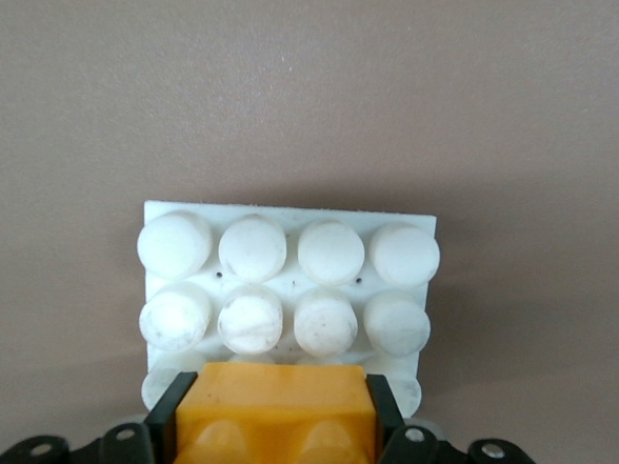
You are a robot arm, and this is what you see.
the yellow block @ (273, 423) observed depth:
4.7 in.
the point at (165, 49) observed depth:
6.6 in.
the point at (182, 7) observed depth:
6.5 in.
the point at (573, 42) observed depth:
7.0 in.
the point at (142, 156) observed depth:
6.9 in.
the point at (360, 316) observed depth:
7.3 in.
